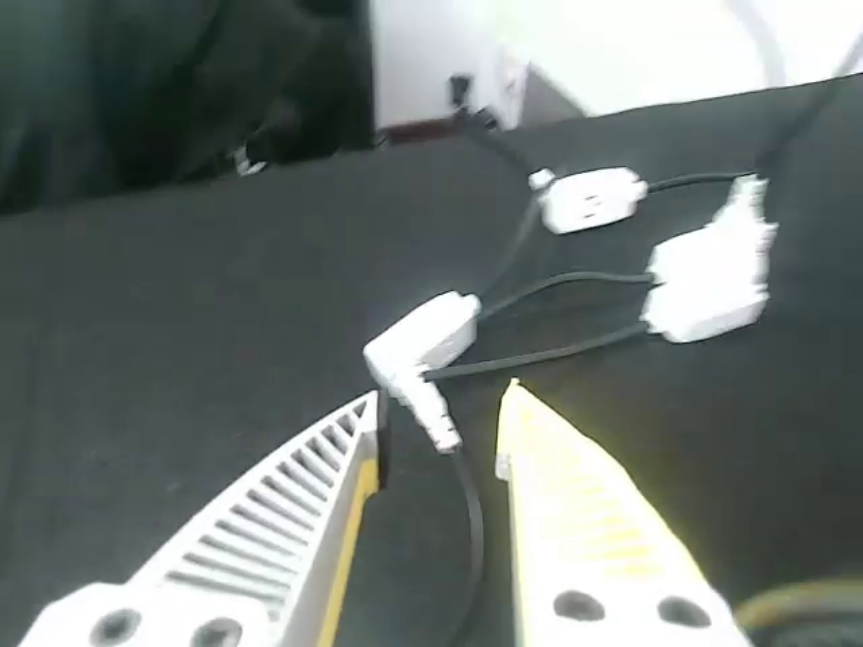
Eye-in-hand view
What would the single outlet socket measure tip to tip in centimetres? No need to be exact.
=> 7 centimetres
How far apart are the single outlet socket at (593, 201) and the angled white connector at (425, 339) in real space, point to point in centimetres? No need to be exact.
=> 16 centimetres
